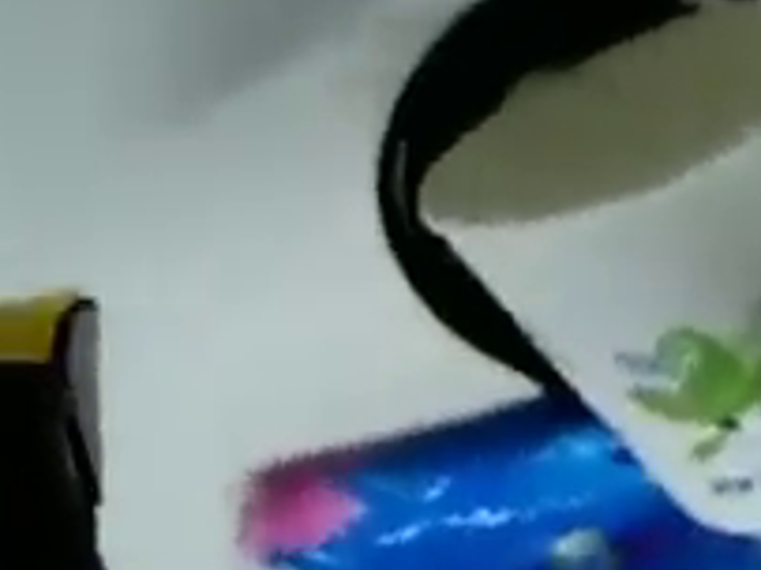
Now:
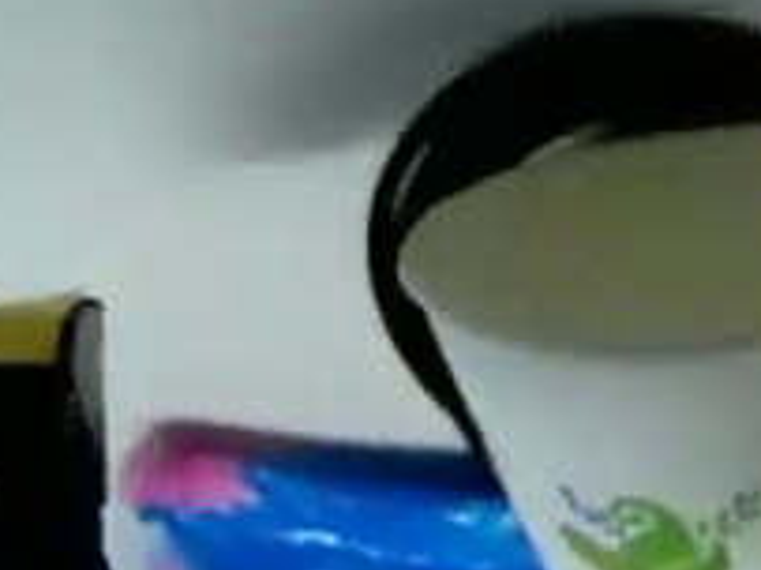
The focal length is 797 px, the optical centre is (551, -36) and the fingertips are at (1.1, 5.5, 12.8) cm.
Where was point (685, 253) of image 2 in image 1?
[648, 123]
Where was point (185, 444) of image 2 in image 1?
[287, 481]
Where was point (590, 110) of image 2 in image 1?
[537, 54]
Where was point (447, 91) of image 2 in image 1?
[411, 85]
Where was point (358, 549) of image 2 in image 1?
[471, 521]
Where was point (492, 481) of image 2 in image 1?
[572, 403]
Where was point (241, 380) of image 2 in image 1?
[321, 405]
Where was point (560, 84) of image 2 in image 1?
[504, 38]
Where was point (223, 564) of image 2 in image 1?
out of view
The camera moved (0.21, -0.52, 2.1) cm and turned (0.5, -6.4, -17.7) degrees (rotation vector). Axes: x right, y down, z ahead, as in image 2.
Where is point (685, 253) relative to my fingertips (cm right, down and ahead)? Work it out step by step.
Same point in image 1: (648, 123)
Lens distortion: too large to triangulate
Estimated depth: about 8.7 cm
Right of the camera: about 1.6 cm
Down from the camera: about 3.4 cm
From the fingertips = (right, down, depth) - fingertips = (1.6, 3.4, 8.7) - (1.1, 5.5, 12.8) = (0.5, -2.1, -4.1) cm
Would the fingertips close on that exact spot? no
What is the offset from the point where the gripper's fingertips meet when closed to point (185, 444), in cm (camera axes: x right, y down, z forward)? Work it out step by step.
Same point in image 1: (287, 481)
Lens distortion: too large to triangulate
Estimated depth: about 15.4 cm
Right of the camera: about -9.0 cm
Down from the camera: about 11.8 cm
From the fingertips = (right, down, depth) - fingertips = (-9.0, 11.8, 15.4) - (1.1, 5.5, 12.8) = (-10.1, 6.3, 2.6) cm
Would the fingertips close on that exact spot? no
